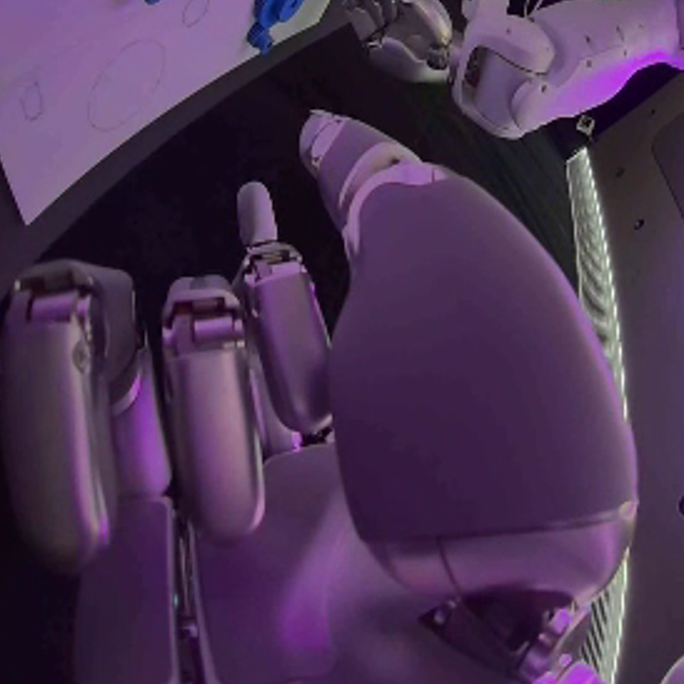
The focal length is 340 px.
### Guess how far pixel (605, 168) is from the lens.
It's 1.93 m away.

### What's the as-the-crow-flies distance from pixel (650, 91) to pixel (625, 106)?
~0.25 m

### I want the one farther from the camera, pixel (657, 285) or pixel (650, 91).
Pixel (650, 91) lies farther out.

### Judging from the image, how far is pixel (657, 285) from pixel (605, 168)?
It's about 1.09 m.

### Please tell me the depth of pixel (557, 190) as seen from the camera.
Around 2.05 m.

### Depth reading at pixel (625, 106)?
Estimated at 1.85 m.

